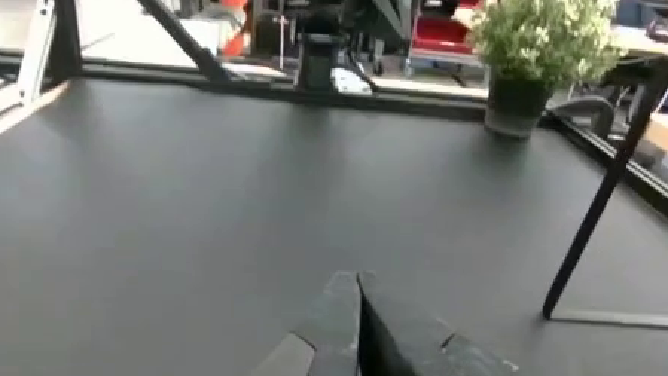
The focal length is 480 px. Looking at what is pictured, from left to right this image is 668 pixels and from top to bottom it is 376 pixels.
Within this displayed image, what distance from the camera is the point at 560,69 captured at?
583 mm

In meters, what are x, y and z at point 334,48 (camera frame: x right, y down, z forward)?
(-0.001, -0.196, 0.686)

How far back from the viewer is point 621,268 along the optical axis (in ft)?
1.355

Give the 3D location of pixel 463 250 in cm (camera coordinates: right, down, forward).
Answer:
(10.7, 5.2, 40.5)

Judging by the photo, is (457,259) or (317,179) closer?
(457,259)

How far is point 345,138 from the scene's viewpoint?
1.947 ft

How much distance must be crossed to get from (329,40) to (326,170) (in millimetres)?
253

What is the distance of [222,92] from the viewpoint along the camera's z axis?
27.34 inches

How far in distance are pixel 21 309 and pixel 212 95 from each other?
0.454 meters

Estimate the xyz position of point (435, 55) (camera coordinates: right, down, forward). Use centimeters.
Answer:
(94.0, -123.8, 462.1)

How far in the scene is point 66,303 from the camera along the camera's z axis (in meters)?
0.289

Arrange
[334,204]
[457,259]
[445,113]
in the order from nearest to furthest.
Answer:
1. [457,259]
2. [334,204]
3. [445,113]

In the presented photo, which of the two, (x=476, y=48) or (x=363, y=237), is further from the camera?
(x=476, y=48)

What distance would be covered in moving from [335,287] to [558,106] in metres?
0.730

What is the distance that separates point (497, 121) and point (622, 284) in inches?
13.22

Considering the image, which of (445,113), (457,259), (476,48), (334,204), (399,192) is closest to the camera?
(457,259)

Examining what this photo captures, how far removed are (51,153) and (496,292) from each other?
1.410 feet

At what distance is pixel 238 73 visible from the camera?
2.331 ft

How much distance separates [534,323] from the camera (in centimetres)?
33.4

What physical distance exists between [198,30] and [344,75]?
71.68 inches

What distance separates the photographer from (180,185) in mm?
442

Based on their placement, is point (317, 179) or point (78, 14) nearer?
point (317, 179)

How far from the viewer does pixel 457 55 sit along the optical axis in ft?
15.213
